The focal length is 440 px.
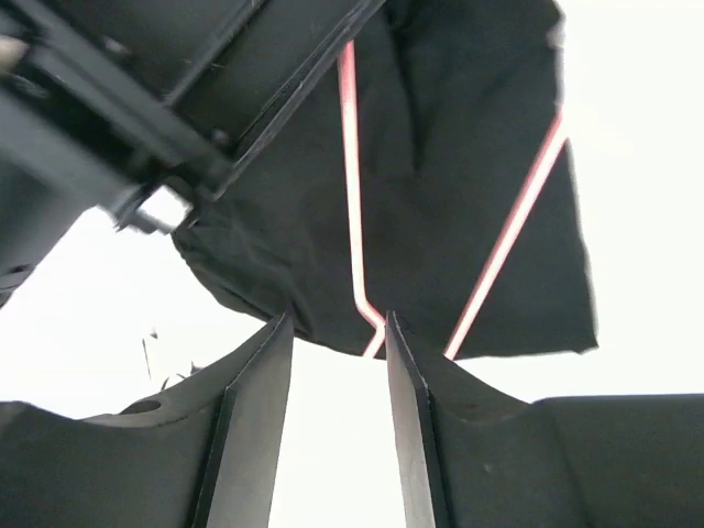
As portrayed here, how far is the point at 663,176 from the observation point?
22.1 cm

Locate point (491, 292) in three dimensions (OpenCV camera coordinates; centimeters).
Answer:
(9.0, 1.6, 28.5)

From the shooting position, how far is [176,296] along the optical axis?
0.70 m

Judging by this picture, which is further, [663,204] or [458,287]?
[458,287]

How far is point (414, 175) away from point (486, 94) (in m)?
0.07

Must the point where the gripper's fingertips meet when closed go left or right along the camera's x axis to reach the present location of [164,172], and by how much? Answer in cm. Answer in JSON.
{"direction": "left", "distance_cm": 4.2}

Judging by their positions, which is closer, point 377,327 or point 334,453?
point 377,327

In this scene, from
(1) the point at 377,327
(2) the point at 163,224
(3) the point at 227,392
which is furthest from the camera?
(1) the point at 377,327

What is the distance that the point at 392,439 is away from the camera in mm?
403

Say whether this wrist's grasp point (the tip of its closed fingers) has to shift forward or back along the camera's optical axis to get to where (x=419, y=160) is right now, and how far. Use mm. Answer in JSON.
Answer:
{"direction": "forward", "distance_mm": 137}

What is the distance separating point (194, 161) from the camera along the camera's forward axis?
0.11m

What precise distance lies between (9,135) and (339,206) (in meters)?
0.27

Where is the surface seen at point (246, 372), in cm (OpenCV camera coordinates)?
(-2.3, 2.3, 9.3)

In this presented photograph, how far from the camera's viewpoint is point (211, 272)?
1.613 feet

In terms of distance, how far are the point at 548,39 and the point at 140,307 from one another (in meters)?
0.82

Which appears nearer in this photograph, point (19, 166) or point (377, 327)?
point (19, 166)

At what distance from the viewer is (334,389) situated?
0.45m

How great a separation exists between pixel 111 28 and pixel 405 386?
4.18 inches

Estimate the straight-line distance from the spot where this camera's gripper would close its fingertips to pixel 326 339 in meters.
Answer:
0.28

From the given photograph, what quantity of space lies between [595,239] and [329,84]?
8.32 inches

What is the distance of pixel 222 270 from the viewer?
476 mm

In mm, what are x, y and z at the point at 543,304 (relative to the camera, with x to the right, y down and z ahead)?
(118, 23, 268)

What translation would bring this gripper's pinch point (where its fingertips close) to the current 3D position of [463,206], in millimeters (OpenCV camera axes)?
(76, -58, 130)

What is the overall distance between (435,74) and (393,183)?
77 millimetres

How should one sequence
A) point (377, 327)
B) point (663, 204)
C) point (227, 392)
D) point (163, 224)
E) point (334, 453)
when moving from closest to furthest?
point (227, 392) → point (163, 224) → point (663, 204) → point (377, 327) → point (334, 453)

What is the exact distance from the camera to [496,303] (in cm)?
28.5

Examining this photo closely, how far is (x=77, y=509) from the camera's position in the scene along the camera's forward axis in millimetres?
40
